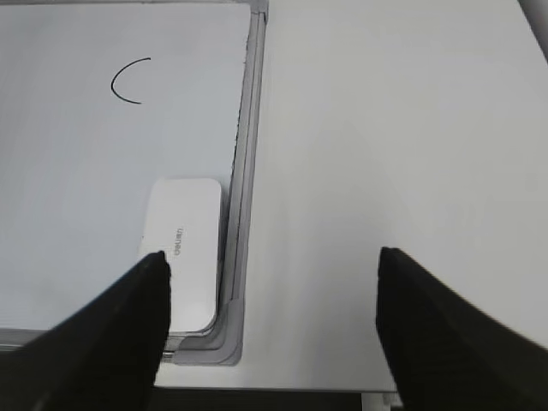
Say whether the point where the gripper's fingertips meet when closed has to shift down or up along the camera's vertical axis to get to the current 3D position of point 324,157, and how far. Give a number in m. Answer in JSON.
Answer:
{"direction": "up", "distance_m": 0.057}

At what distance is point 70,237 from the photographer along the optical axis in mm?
373

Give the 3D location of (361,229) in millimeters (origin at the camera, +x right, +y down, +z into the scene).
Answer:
(75, 35, 369)

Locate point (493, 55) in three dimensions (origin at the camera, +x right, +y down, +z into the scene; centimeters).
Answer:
(24.8, -15.4, 48.4)

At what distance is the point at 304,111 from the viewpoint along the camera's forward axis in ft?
1.468

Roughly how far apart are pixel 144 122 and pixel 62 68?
0.140 m

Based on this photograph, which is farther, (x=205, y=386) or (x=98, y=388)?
(x=205, y=386)

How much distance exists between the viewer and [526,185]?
387 millimetres

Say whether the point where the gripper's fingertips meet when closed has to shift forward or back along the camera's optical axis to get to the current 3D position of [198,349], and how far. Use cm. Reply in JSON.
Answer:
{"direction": "forward", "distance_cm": 18.5}

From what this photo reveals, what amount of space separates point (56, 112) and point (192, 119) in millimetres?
148

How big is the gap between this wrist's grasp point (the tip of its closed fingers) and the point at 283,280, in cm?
23.1

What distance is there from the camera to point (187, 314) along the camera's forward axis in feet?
0.982

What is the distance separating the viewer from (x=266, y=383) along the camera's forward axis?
0.307 meters

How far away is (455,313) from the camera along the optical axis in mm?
84

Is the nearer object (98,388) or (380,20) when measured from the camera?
(98,388)

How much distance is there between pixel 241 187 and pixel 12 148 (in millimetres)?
243

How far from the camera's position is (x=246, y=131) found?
0.428 meters

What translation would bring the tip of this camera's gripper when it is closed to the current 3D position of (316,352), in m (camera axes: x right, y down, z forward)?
(0.032, 0.096, 0.196)

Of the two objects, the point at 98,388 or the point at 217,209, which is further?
the point at 217,209

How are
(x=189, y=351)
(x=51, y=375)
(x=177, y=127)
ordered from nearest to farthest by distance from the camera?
(x=51, y=375) < (x=189, y=351) < (x=177, y=127)

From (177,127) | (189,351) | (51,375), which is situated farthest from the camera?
(177,127)

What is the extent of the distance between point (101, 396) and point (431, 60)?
49.4cm

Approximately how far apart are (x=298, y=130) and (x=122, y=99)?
7.79 inches

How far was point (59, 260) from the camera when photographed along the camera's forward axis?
361mm

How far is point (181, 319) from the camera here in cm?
29.7

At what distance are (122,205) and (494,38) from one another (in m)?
0.457

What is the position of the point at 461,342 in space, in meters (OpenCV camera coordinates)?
(0.033, 0.027, 0.074)
